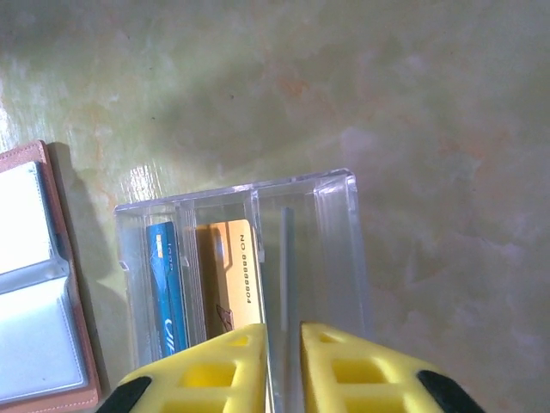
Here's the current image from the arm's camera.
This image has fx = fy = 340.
### How far do the fingertips need to slide left or right to match up with the orange card at 230,274?
left: 0.8 in

### How far must I push the gripper forward so the fingertips line up with the blue card at 168,283?
1: 2.0 in
2: 1.0 in
3: 0.3 in
4: 0.5 in
1

### What lateral correction lines the TCP up with the blue card at 168,283?
1: right: 2.0 in
2: left: 2.0 in
2

### Checking: how far is the orange card at 230,274 from my camera right now?
1: 2.6 in
2: 1.3 in
3: 5.1 in
4: 0.6 in
3

